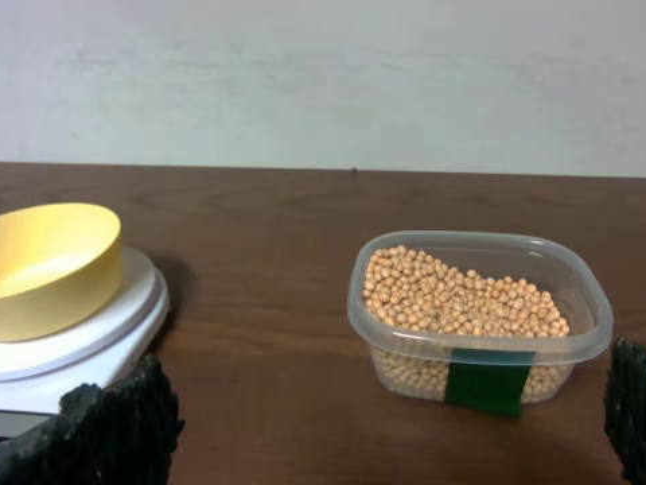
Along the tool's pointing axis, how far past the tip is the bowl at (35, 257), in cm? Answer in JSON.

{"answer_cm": 22.5}

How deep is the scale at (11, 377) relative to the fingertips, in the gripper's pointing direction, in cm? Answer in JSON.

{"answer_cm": 13.5}

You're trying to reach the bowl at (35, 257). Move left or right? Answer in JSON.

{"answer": "left"}

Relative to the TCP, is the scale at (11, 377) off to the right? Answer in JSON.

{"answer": false}

